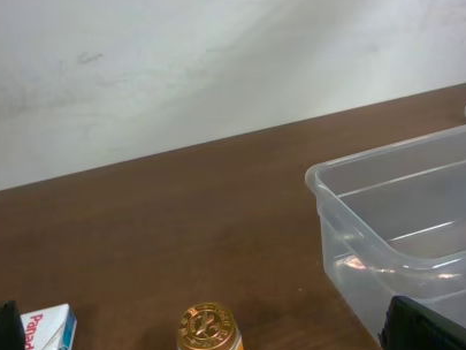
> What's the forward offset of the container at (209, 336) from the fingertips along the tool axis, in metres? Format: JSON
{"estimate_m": 0.099}
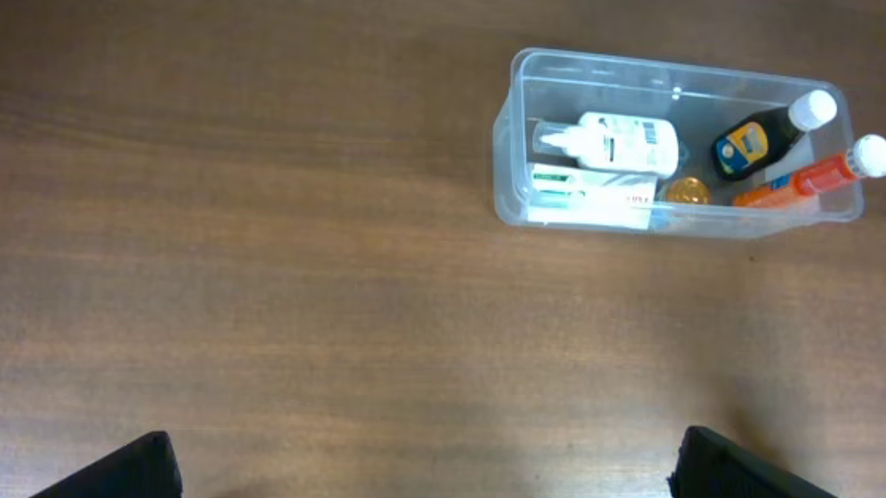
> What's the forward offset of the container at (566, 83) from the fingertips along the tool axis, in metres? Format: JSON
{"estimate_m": 0.422}
